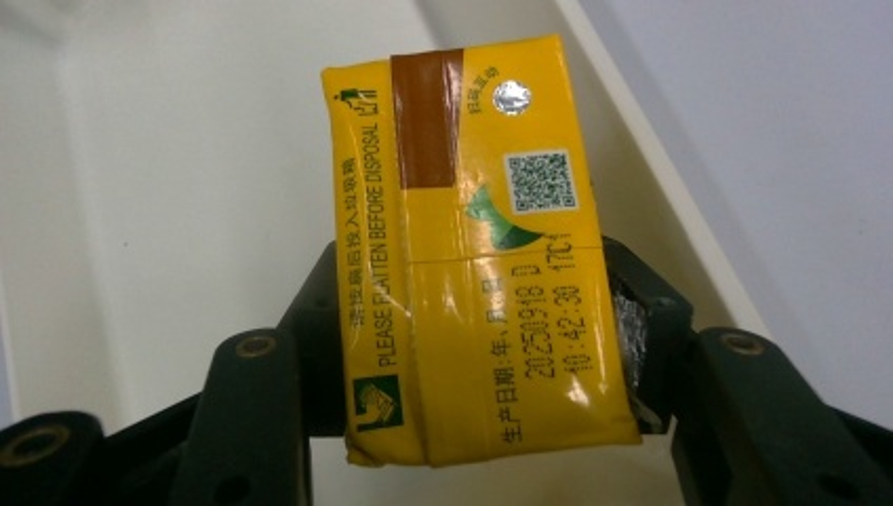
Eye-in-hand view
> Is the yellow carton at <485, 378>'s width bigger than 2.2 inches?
no
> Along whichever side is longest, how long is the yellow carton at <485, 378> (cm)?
6.8
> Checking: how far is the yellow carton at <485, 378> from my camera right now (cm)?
7.0
